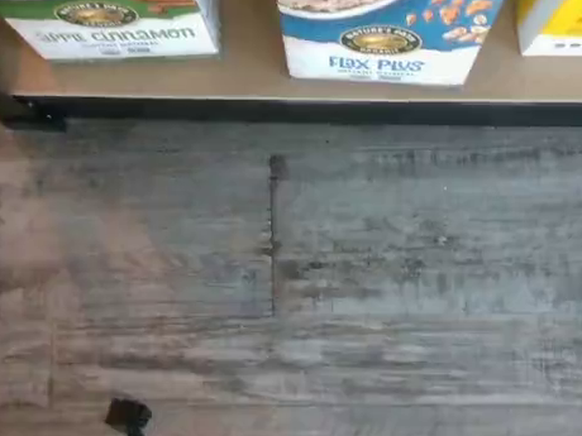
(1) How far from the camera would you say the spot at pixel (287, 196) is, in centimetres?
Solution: About 62.1cm from the camera.
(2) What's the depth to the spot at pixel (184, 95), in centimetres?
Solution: About 55.7cm from the camera.
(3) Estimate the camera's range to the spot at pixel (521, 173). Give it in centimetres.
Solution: It's about 60.9cm away.
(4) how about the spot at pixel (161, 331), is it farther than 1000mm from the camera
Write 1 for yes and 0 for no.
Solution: 0
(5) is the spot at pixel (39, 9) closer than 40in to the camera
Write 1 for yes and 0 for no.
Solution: 1
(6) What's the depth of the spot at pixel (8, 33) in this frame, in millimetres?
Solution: Roughly 567mm from the viewpoint.
